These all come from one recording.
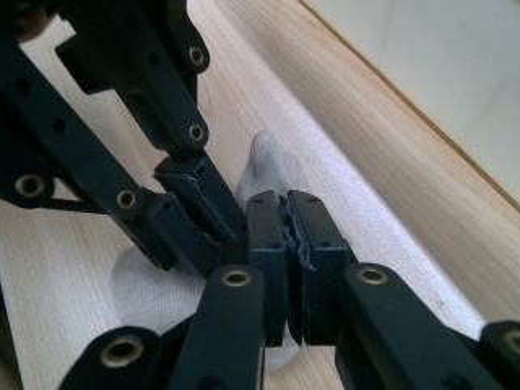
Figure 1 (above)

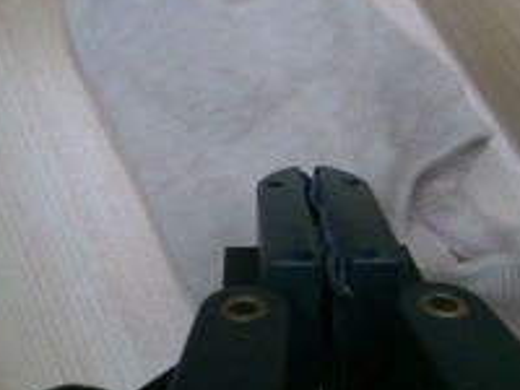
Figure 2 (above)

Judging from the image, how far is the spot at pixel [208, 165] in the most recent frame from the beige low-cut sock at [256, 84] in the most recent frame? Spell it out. three centimetres
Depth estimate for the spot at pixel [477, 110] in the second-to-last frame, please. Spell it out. fourteen centimetres
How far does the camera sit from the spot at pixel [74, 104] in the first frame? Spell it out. twenty centimetres
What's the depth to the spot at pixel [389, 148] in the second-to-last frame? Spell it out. seventeen centimetres
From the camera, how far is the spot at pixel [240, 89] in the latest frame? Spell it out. sixteen centimetres
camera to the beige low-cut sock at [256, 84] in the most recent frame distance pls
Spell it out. sixteen centimetres
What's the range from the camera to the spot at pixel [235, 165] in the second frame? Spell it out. fifteen centimetres
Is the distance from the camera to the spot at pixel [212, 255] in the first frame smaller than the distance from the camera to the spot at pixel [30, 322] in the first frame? yes
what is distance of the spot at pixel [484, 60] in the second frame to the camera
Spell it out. fifteen centimetres
